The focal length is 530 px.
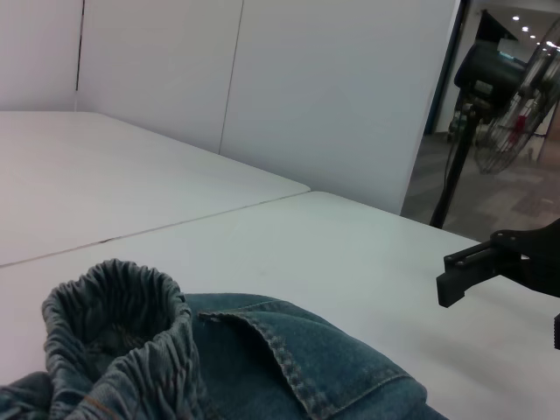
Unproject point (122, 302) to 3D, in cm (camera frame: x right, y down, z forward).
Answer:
(-7.8, 4.6, 27.4)

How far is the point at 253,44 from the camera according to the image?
3.275 feet

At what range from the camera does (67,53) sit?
1.145 meters

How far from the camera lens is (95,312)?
0.277 meters

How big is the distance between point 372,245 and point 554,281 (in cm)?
31.0

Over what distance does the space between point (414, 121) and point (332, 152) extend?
154 millimetres

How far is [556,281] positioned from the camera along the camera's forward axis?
39.2 cm

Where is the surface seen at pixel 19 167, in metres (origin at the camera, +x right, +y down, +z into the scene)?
(-0.346, -0.061, 0.732)

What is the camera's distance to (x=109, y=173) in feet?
2.571

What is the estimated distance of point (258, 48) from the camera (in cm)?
99.5

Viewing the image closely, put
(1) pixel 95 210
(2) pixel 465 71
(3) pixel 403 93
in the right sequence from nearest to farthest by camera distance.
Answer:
(1) pixel 95 210 → (3) pixel 403 93 → (2) pixel 465 71

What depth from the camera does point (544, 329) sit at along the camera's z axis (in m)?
0.543

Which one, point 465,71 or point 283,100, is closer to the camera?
point 283,100

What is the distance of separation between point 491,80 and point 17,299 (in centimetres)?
133.7

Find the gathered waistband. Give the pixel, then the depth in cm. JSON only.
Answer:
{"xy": [114, 324], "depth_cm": 28.1}

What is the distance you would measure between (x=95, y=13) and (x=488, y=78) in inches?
38.94

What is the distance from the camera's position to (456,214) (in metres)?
3.752

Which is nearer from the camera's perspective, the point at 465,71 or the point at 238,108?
the point at 238,108
